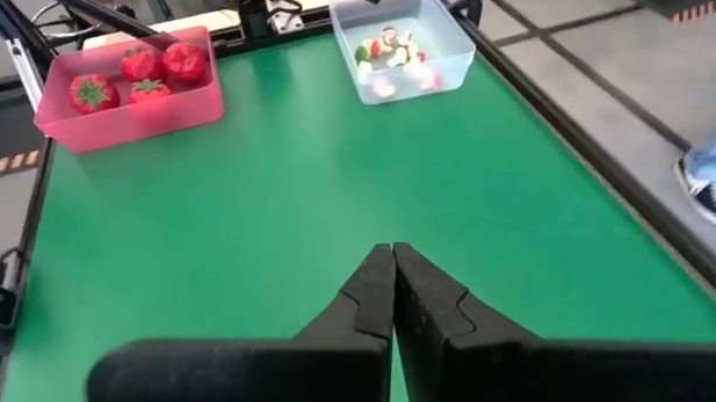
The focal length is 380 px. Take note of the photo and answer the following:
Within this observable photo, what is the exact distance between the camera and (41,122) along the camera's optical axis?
1.729ft

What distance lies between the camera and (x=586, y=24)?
2403mm

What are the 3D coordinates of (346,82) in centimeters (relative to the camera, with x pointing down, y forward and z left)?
(-20.3, 65.1, 2.0)

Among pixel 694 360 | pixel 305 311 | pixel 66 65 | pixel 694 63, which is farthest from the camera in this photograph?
pixel 694 63

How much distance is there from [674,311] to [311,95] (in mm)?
553

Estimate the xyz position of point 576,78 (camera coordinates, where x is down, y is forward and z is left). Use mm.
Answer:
(-673, 2071, -1193)

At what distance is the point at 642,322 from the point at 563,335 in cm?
8.2

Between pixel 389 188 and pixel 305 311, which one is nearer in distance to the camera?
pixel 305 311

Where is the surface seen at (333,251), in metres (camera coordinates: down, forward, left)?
(0.061, 0.452, 0.029)

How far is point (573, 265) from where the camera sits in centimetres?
42.6

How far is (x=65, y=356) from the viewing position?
392 mm

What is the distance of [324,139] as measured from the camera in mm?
568

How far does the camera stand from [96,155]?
57.4 centimetres

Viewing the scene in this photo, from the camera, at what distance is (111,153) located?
574 millimetres

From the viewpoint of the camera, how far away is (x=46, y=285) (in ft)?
1.454

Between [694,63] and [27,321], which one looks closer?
[27,321]

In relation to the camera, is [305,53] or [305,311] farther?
[305,53]

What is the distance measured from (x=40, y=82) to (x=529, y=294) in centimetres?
78.2

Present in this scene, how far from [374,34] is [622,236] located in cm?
54.7

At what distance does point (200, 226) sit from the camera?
48.4 cm

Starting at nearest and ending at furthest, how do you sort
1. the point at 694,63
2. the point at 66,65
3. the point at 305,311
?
1. the point at 305,311
2. the point at 66,65
3. the point at 694,63

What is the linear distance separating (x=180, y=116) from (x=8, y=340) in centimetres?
34.7

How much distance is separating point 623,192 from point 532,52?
2108 mm
